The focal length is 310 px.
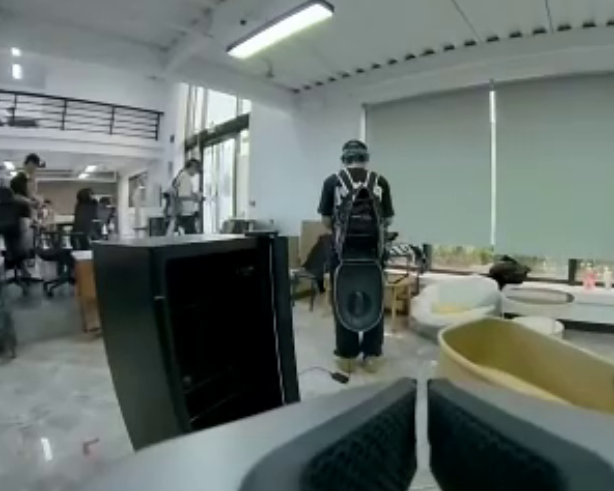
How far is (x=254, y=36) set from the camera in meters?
2.35

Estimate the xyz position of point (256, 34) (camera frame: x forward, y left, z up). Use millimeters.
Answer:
(2337, 504, 1690)

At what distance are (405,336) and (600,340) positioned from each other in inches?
68.73

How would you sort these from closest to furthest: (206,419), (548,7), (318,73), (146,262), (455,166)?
(146,262) → (206,419) → (548,7) → (455,166) → (318,73)

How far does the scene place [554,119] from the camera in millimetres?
2292

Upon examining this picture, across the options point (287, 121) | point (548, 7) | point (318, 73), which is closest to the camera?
point (548, 7)

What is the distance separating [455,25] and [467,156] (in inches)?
54.67

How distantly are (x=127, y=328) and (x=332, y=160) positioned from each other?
377.3 centimetres

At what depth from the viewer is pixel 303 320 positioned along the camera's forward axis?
3.41 metres

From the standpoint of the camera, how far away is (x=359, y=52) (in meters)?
3.15

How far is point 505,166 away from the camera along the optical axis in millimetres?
2731

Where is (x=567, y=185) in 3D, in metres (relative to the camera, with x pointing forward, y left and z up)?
(2.284, -2.461, 0.587)

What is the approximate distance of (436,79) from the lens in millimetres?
3095

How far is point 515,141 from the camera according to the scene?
2620 mm

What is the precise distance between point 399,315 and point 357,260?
143.1cm

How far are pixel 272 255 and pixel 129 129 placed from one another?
8.01 meters

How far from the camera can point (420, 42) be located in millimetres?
2740

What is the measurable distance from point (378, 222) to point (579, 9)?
253.4 centimetres

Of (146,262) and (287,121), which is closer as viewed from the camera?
(146,262)

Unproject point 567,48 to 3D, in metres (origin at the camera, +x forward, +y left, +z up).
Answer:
(1.894, -2.259, 1.877)

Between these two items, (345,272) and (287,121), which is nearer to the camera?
(345,272)

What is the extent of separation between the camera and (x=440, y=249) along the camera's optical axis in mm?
3467

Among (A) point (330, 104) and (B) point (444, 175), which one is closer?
(B) point (444, 175)
